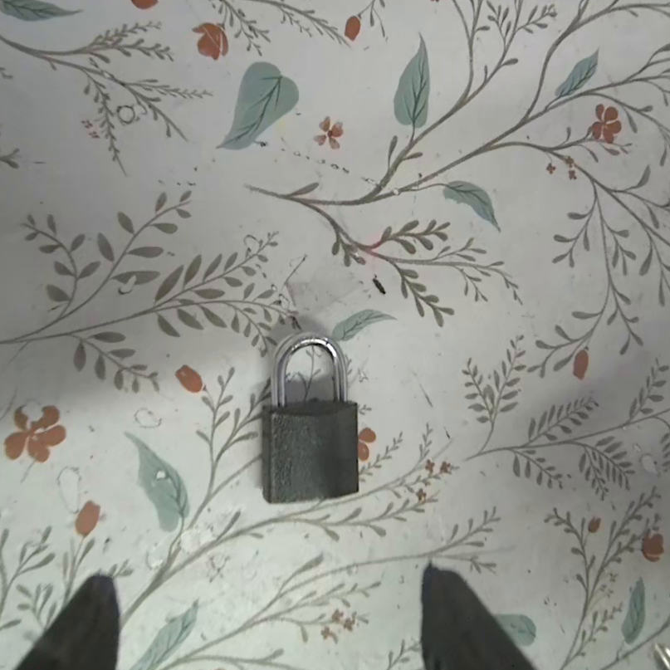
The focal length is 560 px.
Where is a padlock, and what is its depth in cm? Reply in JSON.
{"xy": [311, 430], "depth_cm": 17.9}
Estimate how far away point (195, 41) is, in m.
0.186
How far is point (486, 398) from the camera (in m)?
0.213
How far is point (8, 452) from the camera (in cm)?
16.5
